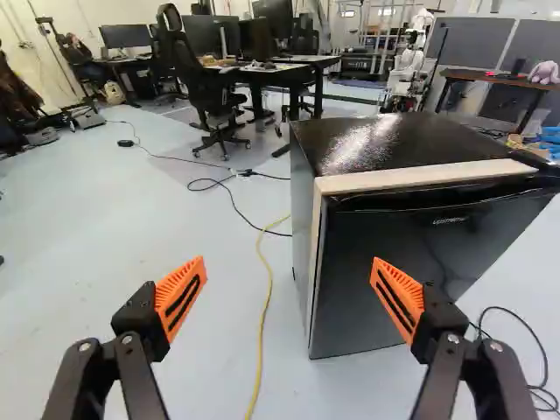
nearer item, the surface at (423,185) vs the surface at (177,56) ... the surface at (423,185)
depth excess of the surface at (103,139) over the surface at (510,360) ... 110.6 inches
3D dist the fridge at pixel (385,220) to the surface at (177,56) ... 85.0 inches
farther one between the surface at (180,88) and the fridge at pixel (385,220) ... the surface at (180,88)
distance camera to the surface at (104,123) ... 139.6 inches
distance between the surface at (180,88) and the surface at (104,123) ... 77.9 inches
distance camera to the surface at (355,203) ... 13.6 inches
